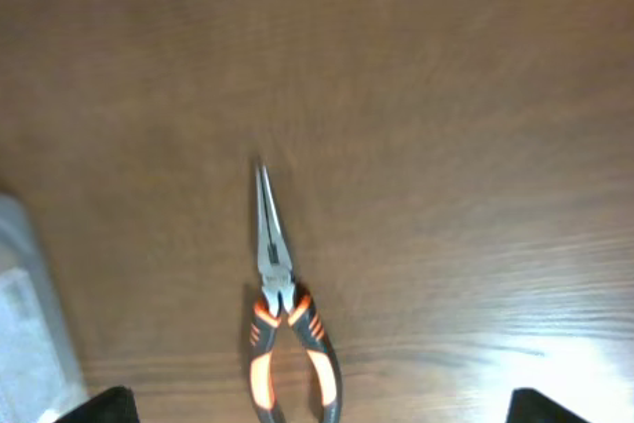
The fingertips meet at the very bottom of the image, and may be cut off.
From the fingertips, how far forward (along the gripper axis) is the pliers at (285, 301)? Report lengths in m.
0.148

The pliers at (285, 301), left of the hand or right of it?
left

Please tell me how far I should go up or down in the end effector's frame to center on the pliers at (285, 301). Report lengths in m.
0.064 down

